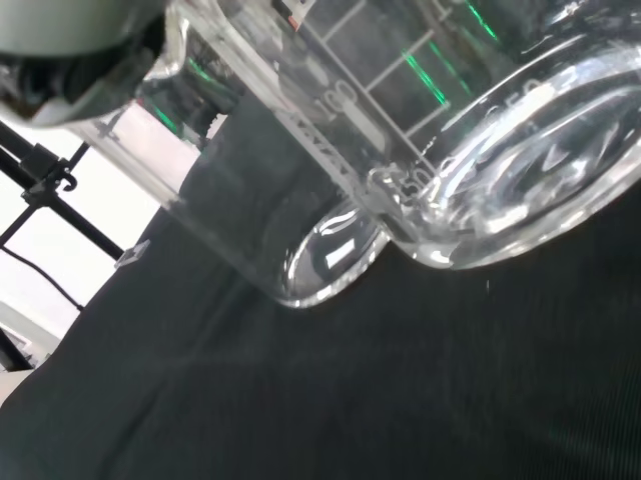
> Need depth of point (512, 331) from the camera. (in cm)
14
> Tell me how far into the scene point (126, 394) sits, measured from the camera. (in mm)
284
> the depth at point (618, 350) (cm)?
11
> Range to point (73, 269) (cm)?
183
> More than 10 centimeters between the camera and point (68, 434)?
Yes.
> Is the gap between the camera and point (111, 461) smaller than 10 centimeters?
No.
